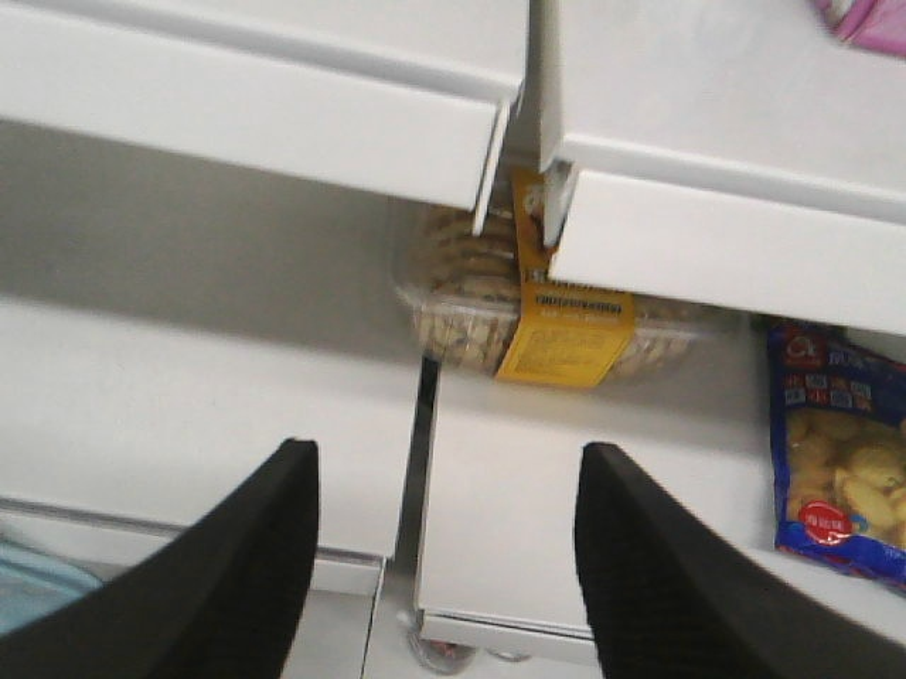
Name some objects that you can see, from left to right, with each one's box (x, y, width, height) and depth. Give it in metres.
light blue plastic bag: [0, 540, 102, 95]; 0.401 m
clear plastic cookie container: [395, 192, 343, 189]; 0.440 m
blue snack bag: [769, 324, 137, 263]; 0.491 m

